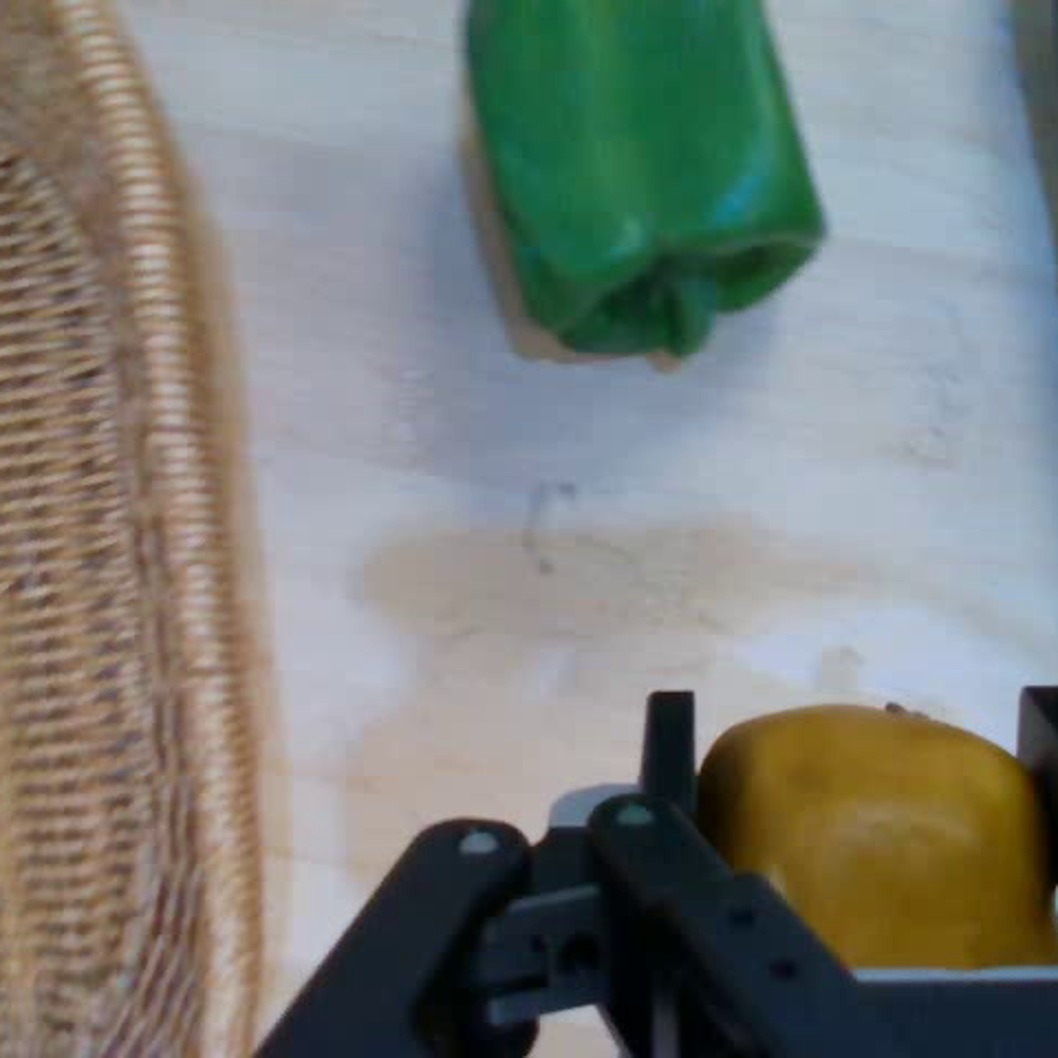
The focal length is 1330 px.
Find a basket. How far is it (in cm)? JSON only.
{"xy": [84, 838], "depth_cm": 31.9}
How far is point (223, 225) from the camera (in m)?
0.33
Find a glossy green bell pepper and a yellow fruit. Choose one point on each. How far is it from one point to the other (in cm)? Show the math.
Glossy green bell pepper: pixel (642, 144), depth: about 25.2 cm
Yellow fruit: pixel (898, 827), depth: about 15.0 cm
Gap across the image: about 10.9 cm
Depth gap = 25.2 - 15.0 = 10.2 cm
Total distance = sqrt(gap across the image^2 + depth gap^2) = sqrt(10.9^2 + 10.2^2) = 14.9 cm
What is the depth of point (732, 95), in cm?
25.1
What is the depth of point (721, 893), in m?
0.11
